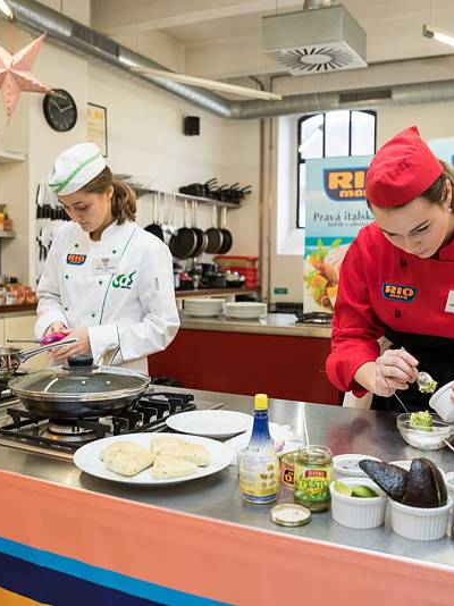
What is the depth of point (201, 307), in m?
4.273
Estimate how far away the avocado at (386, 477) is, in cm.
100.8
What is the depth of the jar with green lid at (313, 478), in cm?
107.7
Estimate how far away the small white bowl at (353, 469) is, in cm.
124.1
